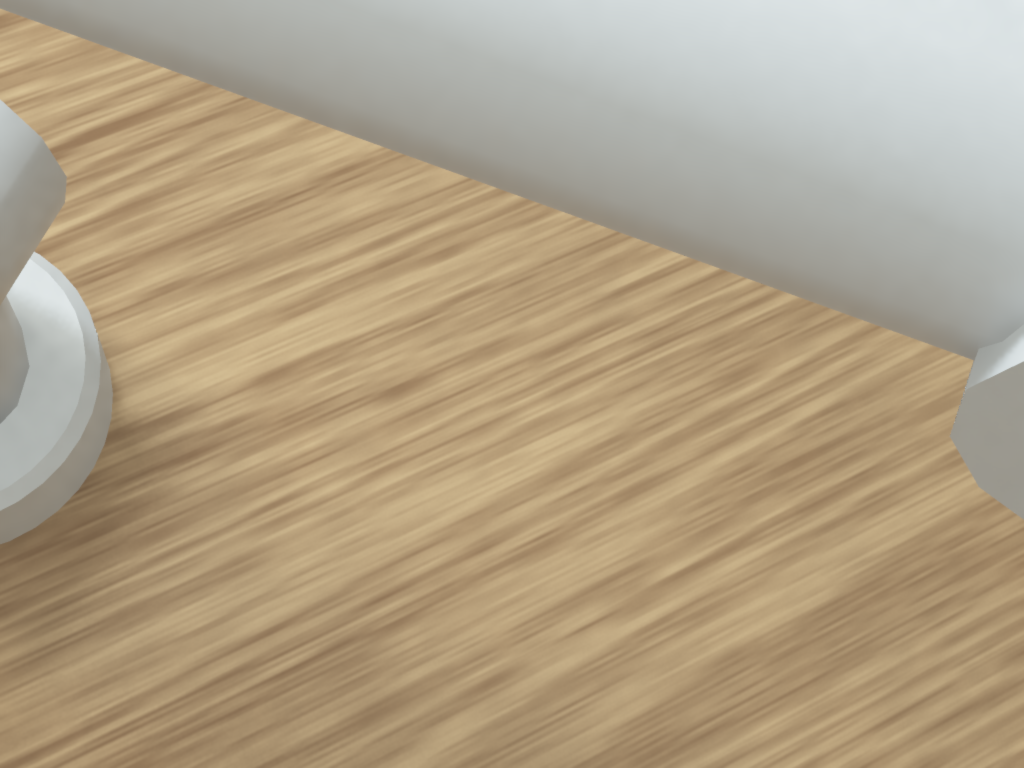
Distance of the spot at (x=715, y=261) from the lens?
[A] 9.2 inches [B] 4.8 inches
=> [A] 9.2 inches
If I'm looking through this camera, how far away is the spot at (x=389, y=378)?
[A] 4.8 inches [B] 9.8 inches [C] 19.9 inches
=> [C] 19.9 inches
Is the spot at (x=747, y=424) or the spot at (x=973, y=171) the nearer one?
[A] the spot at (x=973, y=171) [B] the spot at (x=747, y=424)
=> [A] the spot at (x=973, y=171)
Which of the spot at (x=89, y=298) and the spot at (x=555, y=46) is at the front, depth-wise?
[A] the spot at (x=555, y=46) [B] the spot at (x=89, y=298)
=> [A] the spot at (x=555, y=46)
Is the spot at (x=201, y=697) more than 7 inches from where the picture was taken?
[A] Yes [B] No
=> [A] Yes
Estimate how far the spot at (x=201, y=697) lies from the spot at (x=715, y=261) in the physical scene.
[A] 11.1 inches [B] 5.4 inches
=> [A] 11.1 inches
Distance from the spot at (x=389, y=378) to the spot at (x=973, y=171)?
[A] 2.8 inches [B] 12.4 inches [C] 1.4 inches [D] 5.9 inches
=> [B] 12.4 inches
